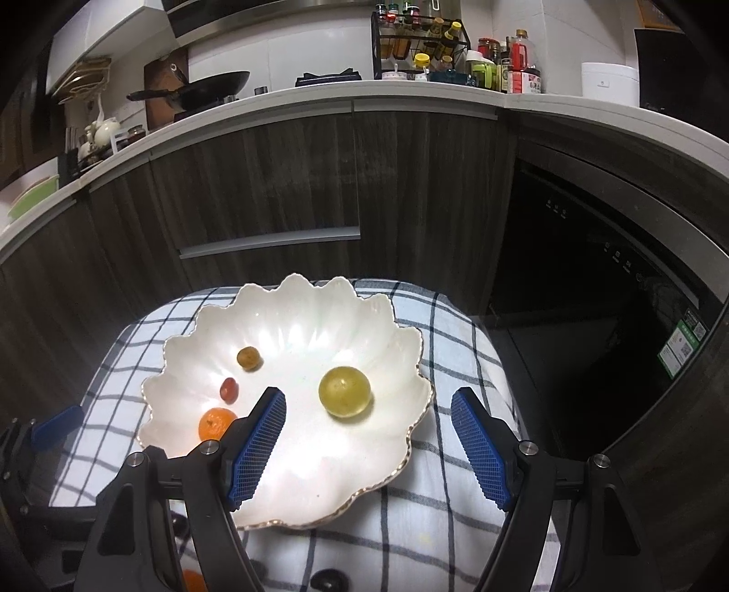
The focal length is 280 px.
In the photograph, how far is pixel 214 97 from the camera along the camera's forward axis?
23.99 inches

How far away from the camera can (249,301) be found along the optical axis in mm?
330

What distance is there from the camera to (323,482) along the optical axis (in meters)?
0.204

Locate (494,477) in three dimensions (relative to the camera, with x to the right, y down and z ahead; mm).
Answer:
(38, 50, 69)

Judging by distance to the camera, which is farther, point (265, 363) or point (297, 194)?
point (297, 194)

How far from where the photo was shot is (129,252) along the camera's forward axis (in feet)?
2.321

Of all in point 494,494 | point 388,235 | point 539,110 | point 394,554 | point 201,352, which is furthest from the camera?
point 388,235

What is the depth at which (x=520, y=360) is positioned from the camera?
2.193 ft

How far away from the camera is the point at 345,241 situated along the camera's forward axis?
0.755 metres

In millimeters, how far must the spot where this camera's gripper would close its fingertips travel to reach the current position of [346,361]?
180

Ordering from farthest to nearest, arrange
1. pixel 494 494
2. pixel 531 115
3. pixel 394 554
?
1. pixel 531 115
2. pixel 394 554
3. pixel 494 494

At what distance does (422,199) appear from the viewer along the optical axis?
2.238ft

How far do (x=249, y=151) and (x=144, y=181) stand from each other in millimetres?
369

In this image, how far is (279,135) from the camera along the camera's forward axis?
1.817 feet

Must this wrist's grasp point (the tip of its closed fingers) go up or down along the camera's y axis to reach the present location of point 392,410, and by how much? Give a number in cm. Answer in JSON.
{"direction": "down", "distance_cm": 4.9}

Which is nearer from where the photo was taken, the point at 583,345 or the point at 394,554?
the point at 394,554

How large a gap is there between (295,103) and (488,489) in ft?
2.362

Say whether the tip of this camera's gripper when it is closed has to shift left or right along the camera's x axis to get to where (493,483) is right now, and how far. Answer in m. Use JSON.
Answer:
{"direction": "right", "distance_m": 0.037}

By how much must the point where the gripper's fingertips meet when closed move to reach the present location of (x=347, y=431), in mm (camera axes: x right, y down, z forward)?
(-20, 73, 117)

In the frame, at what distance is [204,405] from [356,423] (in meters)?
0.171

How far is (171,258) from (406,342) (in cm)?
86.3

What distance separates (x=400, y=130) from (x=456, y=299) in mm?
562

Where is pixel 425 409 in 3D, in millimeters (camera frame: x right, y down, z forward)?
(42, 70, 195)

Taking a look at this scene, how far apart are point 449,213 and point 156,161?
0.851 m

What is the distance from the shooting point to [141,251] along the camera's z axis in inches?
28.11

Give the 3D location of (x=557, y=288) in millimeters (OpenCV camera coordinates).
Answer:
(392, -52, 487)

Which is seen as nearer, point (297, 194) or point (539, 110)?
point (539, 110)
